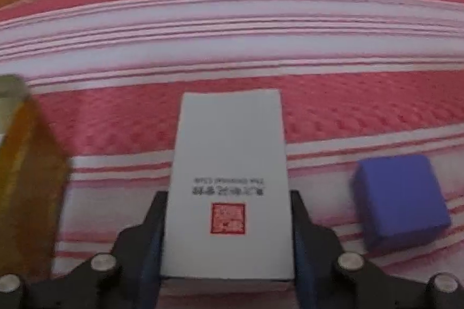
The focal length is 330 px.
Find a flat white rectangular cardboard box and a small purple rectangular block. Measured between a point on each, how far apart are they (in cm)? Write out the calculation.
Flat white rectangular cardboard box: pixel (228, 181), depth ≈ 10.6 cm
Small purple rectangular block: pixel (399, 205), depth ≈ 11.7 cm
Offset across the image ≈ 7.2 cm
Depth offset = 11.7 - 10.6 = 1.1 cm
Total distance = √(offset across the image² + depth offset²) = √(7.2² + 1.1²) = 7.3 cm
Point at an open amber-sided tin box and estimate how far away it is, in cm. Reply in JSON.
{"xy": [23, 181], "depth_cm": 11.2}
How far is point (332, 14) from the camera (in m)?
0.253
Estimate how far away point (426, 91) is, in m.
0.190
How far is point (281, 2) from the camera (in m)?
0.264
